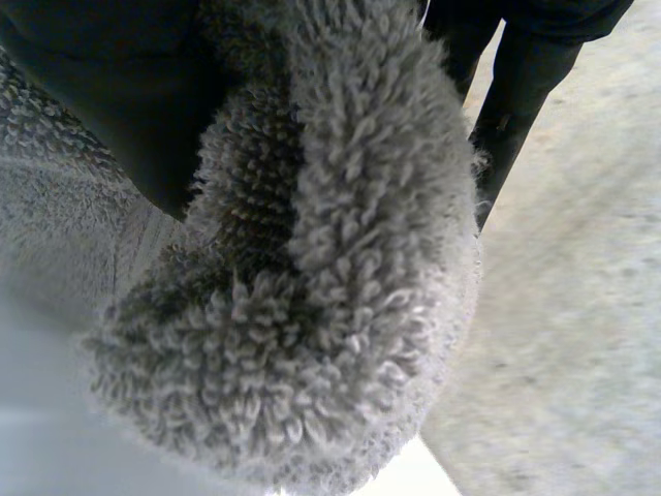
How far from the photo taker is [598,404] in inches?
19.51

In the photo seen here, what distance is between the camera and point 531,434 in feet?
1.689

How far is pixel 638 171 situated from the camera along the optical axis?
551 millimetres

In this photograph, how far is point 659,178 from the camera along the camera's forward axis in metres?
0.538

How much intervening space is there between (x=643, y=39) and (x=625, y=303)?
0.397 m

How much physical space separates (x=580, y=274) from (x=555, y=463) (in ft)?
0.795

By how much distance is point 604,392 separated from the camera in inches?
19.54

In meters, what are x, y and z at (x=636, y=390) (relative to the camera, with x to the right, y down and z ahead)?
(0.373, 0.175, 0.485)

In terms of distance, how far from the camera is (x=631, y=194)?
546mm

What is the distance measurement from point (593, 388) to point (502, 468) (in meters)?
0.153

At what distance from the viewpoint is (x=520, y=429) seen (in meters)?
0.522

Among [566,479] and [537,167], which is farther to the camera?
[537,167]

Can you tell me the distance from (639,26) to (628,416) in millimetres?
558

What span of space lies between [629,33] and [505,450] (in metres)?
0.632

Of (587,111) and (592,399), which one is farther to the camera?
(587,111)

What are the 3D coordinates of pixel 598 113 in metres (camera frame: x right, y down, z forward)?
(0.401, -0.194, 0.594)

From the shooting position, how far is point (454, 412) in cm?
55.9

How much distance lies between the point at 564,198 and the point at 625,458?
33.3cm

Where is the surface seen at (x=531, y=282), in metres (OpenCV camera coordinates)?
(0.286, 0.053, 0.567)

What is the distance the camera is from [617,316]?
0.513m
